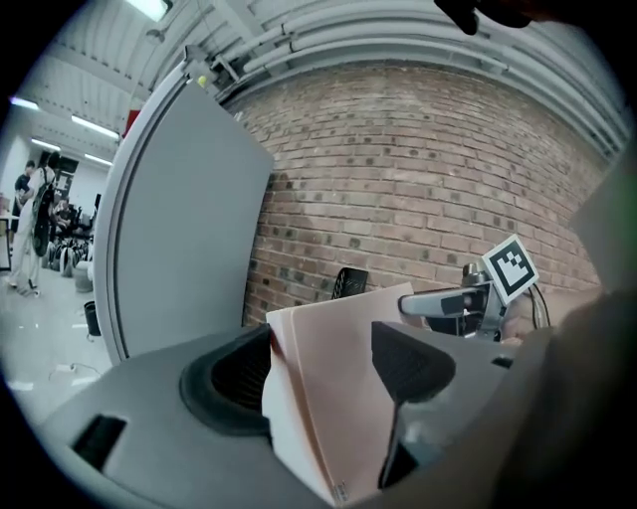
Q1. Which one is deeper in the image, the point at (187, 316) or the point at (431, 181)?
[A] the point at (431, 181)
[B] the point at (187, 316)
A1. A

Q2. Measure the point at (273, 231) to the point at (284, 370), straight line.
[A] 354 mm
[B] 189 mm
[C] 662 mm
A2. C

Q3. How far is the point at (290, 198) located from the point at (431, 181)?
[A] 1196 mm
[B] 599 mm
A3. B

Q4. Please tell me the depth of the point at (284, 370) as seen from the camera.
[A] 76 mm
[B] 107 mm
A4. A

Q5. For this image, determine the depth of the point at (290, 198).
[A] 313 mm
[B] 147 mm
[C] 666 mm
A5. C

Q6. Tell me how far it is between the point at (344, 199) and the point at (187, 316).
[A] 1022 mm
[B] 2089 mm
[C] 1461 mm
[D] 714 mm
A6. D

